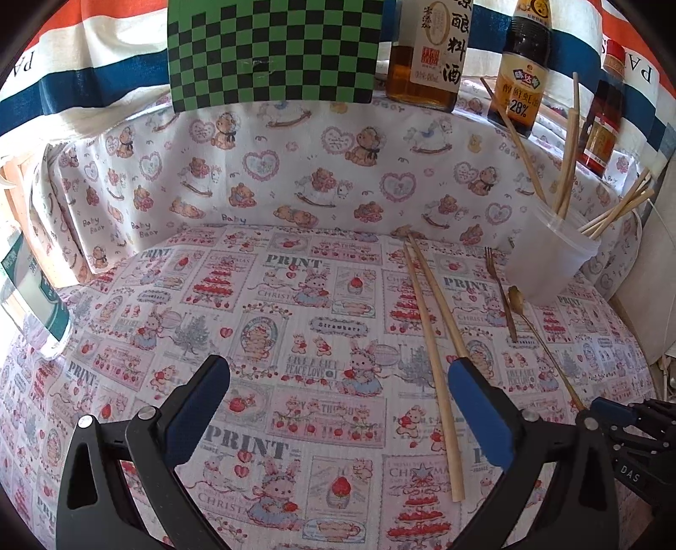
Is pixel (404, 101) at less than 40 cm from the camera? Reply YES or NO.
YES
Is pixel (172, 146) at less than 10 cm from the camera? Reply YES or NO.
NO
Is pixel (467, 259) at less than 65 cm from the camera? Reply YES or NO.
YES
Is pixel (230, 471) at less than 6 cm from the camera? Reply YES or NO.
NO
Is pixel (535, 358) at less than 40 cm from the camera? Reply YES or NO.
YES
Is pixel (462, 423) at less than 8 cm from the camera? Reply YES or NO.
NO
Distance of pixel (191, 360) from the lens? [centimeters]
16.4 cm
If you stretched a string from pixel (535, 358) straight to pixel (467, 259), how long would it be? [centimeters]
13.7 cm
